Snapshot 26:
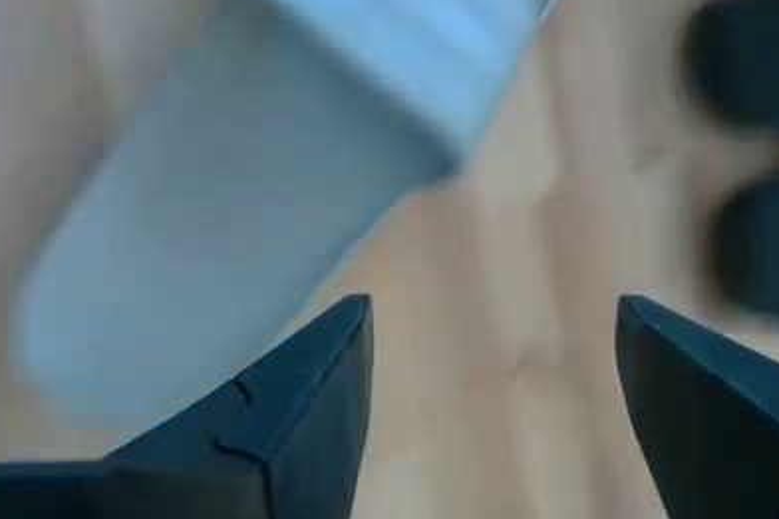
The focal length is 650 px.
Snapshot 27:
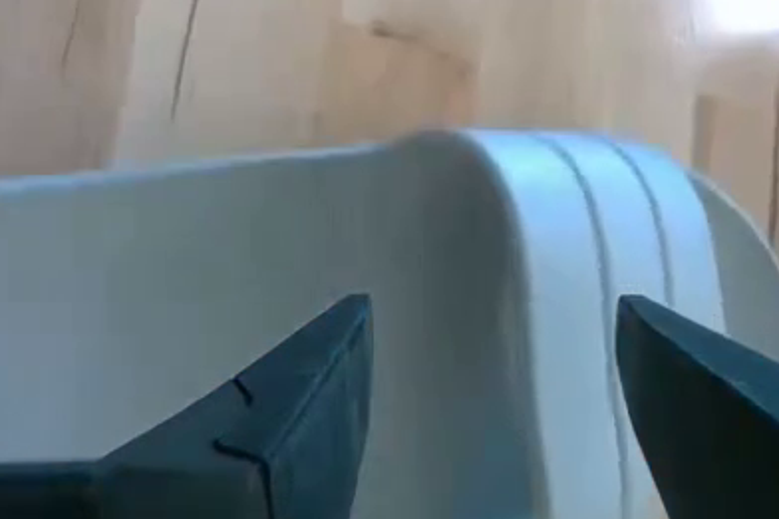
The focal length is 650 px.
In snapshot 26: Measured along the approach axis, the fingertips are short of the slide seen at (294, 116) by 153 millimeters.
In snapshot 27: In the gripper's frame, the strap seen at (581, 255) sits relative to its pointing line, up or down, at 2 millimeters up.
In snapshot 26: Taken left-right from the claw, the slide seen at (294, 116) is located 72 millimeters to the left.
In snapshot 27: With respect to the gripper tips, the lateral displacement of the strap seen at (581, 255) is 15 millimeters to the right.
